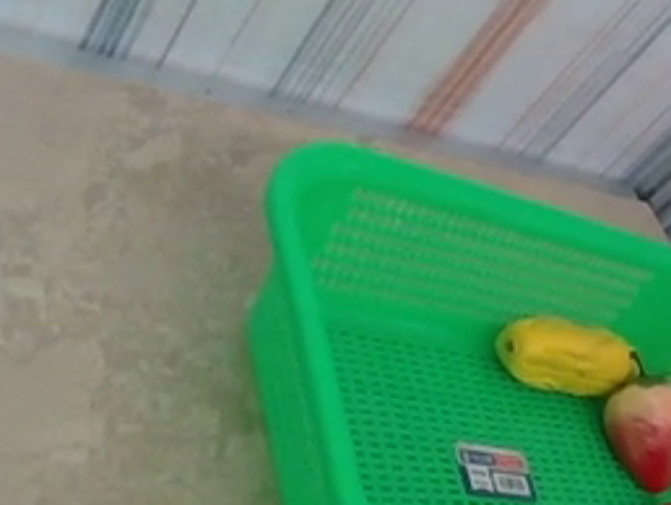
Query: Should the camera swing left or right to carry the yellow fruit at x=565, y=357 away from the centre of the view? Answer in JSON.
Result: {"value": "left"}
Query: If we cropped this photo down to only its right half, would the yellow fruit at x=565, y=357 still be in it? Answer in JSON.
Result: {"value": "yes"}
